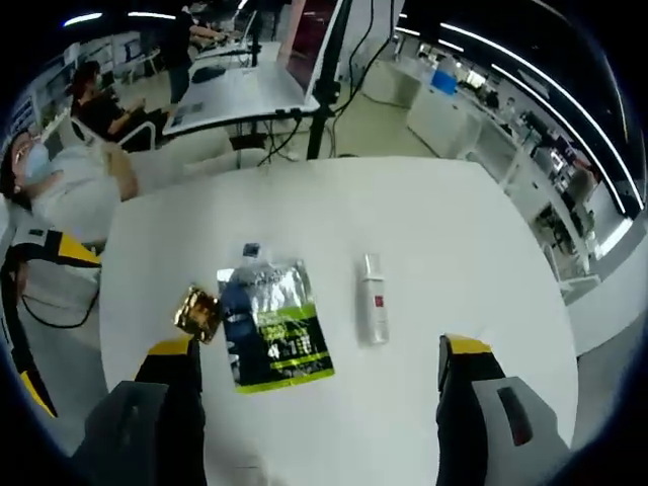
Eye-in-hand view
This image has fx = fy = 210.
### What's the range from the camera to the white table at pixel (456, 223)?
Looks like 412 millimetres.

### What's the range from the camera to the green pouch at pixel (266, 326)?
Looks like 239 millimetres.

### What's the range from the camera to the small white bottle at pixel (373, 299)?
Looks like 253 millimetres.

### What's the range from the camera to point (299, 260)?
Looks like 294 millimetres.

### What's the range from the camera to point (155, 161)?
Looks like 596 millimetres.

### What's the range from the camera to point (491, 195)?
Looks like 543 millimetres.

